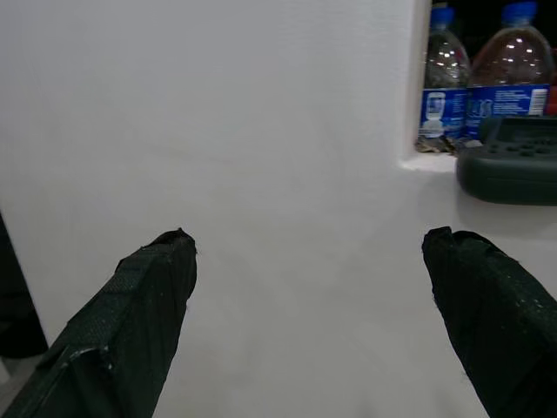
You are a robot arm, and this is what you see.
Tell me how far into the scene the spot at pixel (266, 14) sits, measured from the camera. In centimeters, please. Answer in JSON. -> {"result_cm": 26.1}
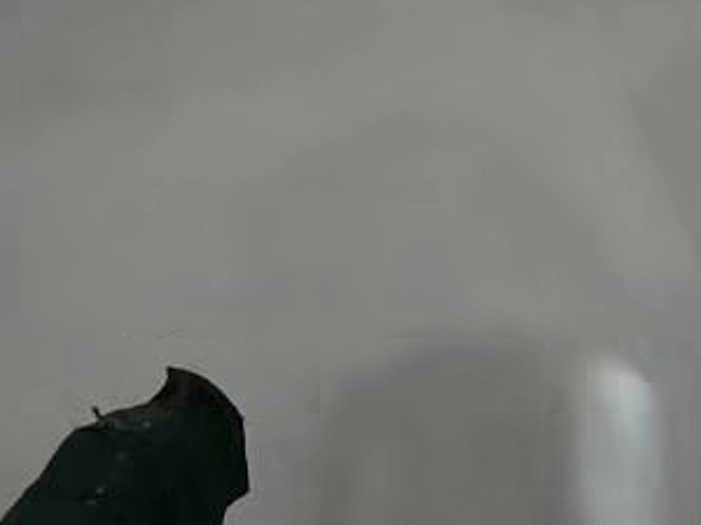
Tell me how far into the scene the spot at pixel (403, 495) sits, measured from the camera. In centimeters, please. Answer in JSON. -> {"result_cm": 24.6}
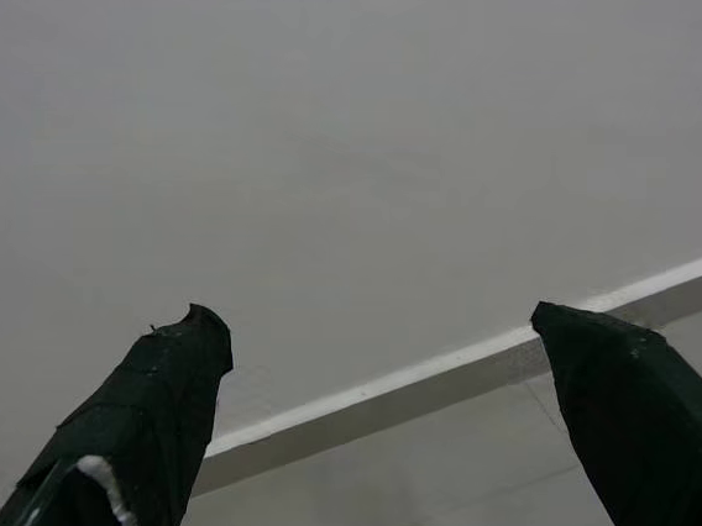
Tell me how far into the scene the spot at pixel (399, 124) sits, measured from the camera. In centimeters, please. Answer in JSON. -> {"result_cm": 46.7}
